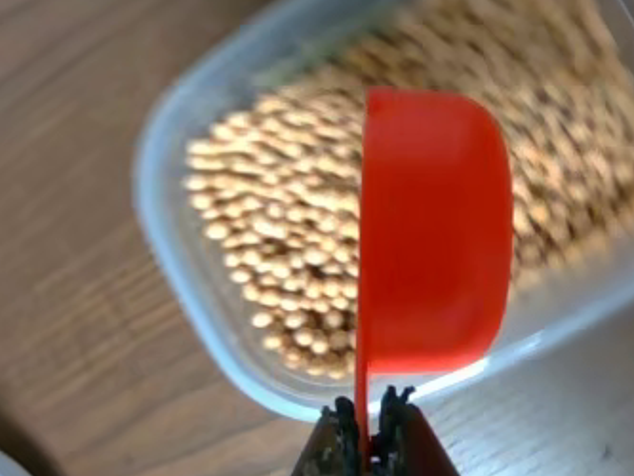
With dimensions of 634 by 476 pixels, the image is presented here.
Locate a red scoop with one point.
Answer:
[433, 227]

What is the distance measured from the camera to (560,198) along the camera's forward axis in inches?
7.26

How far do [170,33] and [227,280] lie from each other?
4.85 inches

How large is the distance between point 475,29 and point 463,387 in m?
0.135

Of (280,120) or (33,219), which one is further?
(33,219)

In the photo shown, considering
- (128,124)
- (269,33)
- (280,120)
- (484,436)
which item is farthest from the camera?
(128,124)

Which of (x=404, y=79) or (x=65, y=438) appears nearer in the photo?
(x=404, y=79)

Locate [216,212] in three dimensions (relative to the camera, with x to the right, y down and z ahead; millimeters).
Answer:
(-32, -8, 201)

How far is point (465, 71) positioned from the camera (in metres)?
0.188

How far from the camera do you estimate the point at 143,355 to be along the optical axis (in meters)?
0.275

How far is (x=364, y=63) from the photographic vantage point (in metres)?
0.195

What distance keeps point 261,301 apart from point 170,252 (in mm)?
32

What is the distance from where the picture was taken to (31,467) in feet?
0.958

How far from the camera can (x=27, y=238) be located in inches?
11.19

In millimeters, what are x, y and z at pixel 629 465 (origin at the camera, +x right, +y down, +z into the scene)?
(122, 89, 231)

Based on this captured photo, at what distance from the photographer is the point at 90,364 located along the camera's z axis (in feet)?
0.923

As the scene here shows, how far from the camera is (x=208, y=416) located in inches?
10.64

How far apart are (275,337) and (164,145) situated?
0.221 feet
